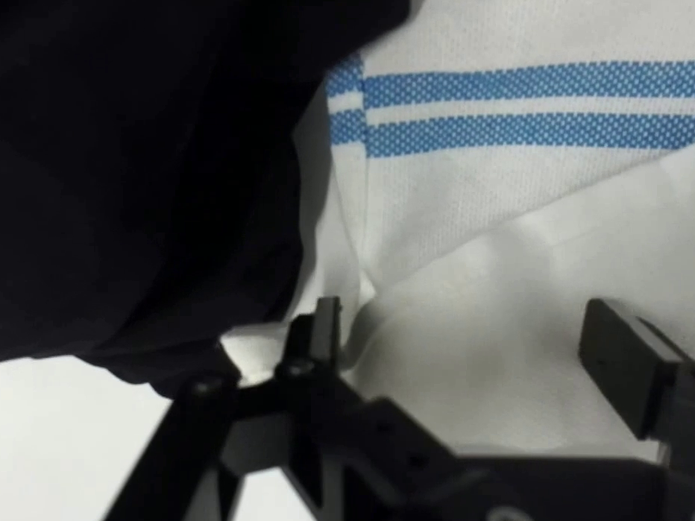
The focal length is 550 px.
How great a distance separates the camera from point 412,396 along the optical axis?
7.42 inches

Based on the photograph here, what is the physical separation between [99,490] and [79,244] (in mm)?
223

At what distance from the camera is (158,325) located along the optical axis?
0.648ft

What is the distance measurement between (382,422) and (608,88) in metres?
0.123

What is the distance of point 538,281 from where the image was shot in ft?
0.572

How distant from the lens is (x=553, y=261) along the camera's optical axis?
173mm

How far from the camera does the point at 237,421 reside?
10.9 cm

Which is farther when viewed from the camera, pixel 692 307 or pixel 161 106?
pixel 692 307

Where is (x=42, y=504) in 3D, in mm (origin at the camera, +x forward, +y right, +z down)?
(337, -186, 150)

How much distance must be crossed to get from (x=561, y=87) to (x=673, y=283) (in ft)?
0.222

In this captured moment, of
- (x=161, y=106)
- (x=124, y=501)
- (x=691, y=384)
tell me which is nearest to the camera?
(x=124, y=501)

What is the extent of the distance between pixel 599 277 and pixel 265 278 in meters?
0.116

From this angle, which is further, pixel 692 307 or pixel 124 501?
pixel 692 307

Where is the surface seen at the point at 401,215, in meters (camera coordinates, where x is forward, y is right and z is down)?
(0.187, 0.019, -0.016)

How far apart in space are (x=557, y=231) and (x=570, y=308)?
2.5 cm

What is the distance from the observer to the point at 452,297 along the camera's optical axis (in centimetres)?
18.0

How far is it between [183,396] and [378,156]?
10.5cm

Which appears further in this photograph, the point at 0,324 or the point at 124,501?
the point at 0,324

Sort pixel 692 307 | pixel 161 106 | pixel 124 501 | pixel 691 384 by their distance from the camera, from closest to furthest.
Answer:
pixel 124 501, pixel 691 384, pixel 161 106, pixel 692 307

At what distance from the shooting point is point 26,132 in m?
0.128

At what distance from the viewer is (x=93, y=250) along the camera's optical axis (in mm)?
156

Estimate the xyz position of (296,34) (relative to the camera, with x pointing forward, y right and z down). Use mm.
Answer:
(153, -14, -63)

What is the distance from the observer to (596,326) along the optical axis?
0.499ft
